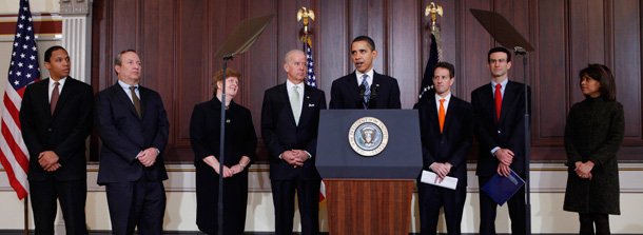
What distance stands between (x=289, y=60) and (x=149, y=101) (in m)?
1.10

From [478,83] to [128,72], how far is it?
3.32 meters

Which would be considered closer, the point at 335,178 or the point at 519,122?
the point at 335,178

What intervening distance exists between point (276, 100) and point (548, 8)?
3.08m

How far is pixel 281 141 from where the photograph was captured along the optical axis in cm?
385

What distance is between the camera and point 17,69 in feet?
16.6

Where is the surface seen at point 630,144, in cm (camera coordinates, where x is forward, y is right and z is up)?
(506, 301, -27)

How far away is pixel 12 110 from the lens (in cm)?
495

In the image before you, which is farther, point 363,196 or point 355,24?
point 355,24

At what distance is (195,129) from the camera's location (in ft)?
13.3

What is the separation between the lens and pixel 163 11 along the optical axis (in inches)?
217

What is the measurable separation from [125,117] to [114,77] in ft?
6.36

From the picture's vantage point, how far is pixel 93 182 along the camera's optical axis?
17.1 ft

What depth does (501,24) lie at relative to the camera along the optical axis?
3.74 metres

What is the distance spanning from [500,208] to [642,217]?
51.0 inches

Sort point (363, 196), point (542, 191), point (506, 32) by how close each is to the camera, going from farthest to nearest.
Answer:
1. point (542, 191)
2. point (506, 32)
3. point (363, 196)

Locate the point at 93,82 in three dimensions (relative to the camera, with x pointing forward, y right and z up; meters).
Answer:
(5.53, -2.43, 0.37)

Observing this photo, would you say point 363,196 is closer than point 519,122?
Yes

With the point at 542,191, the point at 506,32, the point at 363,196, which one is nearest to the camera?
the point at 363,196

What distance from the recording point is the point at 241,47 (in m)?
3.46

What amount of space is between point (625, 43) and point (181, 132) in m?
4.56

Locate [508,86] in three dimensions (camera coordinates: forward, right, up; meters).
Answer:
(4.02, 1.45, 0.24)

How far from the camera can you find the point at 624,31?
5137mm
